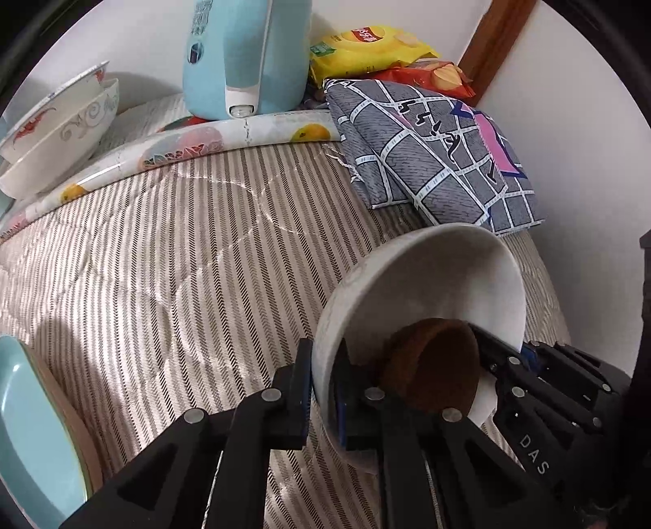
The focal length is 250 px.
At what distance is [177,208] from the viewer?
0.551 feet

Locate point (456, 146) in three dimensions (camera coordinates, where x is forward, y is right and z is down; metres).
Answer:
(0.209, 0.143, -0.146)

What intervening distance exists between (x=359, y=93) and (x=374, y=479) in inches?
11.35

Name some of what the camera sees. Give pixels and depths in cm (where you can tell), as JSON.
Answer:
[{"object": "white bowl", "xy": [427, 277], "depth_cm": 12.9}, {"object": "teal plate", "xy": [37, 427]}, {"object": "folded grey checked cloth", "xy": [431, 151], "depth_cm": 15.5}, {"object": "light blue kettle", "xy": [244, 53]}]

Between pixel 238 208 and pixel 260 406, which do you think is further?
pixel 238 208

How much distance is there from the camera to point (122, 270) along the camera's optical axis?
139 mm

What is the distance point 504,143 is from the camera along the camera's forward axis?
0.762ft

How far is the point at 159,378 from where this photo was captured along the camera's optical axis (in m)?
0.121

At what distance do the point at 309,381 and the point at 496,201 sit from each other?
292mm

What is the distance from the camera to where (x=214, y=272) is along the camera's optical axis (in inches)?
6.10

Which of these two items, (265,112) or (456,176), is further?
(265,112)

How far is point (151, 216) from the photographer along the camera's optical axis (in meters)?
0.161

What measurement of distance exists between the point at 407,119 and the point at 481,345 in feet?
0.666

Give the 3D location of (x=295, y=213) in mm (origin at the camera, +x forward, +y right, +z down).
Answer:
(186, -20, -53)

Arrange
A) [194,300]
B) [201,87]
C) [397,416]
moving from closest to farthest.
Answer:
[397,416], [194,300], [201,87]

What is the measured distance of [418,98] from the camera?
0.186 metres

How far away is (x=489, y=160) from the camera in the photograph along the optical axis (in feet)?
0.716

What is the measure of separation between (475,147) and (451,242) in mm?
204
